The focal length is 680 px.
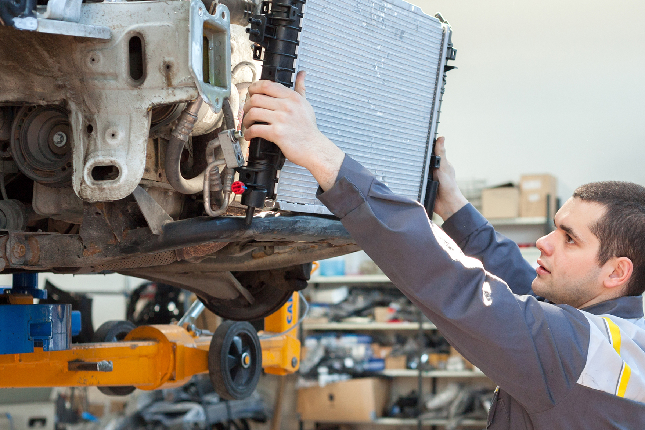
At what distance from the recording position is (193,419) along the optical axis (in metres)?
5.29

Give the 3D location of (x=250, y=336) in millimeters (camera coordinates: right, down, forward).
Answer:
(-327, 555, 3100)

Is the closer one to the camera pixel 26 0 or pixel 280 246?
pixel 26 0

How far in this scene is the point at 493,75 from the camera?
6.87 metres

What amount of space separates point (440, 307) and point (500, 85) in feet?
19.5

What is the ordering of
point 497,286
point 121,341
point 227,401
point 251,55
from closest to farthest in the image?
point 497,286 → point 251,55 → point 121,341 → point 227,401

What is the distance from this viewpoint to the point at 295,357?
3588mm

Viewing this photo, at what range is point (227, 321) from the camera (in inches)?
119

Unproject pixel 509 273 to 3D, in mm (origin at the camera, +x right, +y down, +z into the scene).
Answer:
(564, 175, 2032)

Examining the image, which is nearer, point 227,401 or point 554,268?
point 554,268

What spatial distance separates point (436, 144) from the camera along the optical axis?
6.66 ft

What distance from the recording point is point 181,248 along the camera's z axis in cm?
183

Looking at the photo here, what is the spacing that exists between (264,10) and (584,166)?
5.63 meters

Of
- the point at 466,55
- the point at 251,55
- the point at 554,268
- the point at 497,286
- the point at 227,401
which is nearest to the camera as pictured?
the point at 497,286

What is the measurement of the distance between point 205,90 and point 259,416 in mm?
5058

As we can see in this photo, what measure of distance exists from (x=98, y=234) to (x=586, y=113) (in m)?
5.72

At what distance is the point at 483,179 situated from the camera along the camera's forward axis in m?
6.75

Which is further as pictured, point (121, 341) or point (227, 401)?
point (227, 401)

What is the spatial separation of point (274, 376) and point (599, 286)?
5.20 meters

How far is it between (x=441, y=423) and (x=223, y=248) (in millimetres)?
4454

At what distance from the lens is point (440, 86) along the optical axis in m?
1.93

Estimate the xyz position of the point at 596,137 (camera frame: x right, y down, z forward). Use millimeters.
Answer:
(2621, -745, 6434)

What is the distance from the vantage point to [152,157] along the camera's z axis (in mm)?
1754
